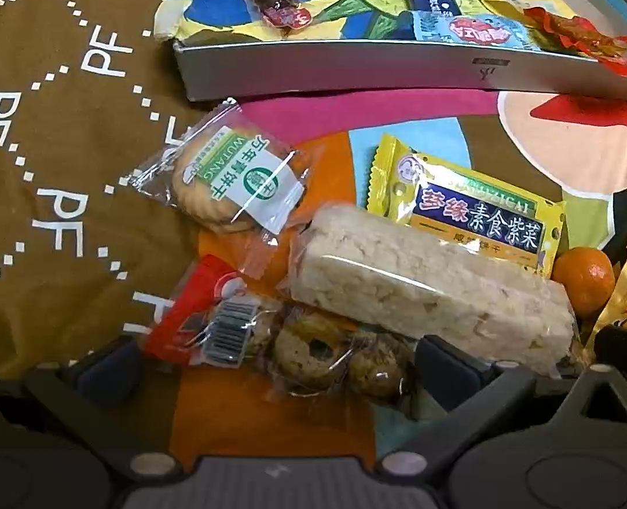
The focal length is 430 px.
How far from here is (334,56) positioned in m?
0.201

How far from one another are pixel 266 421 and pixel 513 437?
97 mm

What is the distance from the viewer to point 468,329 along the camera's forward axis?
0.160m

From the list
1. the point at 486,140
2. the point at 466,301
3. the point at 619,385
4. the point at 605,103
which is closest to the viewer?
the point at 619,385

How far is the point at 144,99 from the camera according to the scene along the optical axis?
0.208 metres

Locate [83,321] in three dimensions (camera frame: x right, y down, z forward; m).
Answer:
(-0.092, 0.028, 0.154)

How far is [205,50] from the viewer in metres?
0.186

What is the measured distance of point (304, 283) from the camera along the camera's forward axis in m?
0.156

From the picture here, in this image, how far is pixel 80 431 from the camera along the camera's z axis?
2.54 inches

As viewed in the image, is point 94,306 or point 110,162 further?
point 110,162

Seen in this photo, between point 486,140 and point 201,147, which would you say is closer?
point 201,147

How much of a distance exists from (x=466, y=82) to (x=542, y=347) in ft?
0.501

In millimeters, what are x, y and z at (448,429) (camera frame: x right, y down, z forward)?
(25, 32, 72)

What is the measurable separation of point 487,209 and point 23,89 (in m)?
0.243

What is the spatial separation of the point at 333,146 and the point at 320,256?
7.4 centimetres

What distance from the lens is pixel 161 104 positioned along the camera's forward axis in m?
0.213

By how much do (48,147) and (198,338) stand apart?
12.2 centimetres

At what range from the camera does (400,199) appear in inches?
7.43

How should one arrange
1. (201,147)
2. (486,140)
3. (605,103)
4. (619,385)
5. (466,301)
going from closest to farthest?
(619,385) < (466,301) < (201,147) < (486,140) < (605,103)

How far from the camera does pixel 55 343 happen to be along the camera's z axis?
148 mm

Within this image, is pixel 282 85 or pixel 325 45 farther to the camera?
pixel 282 85

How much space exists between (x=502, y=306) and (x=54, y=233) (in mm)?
194

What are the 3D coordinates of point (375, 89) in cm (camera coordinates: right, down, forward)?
(3.6, -9.2, 22.8)
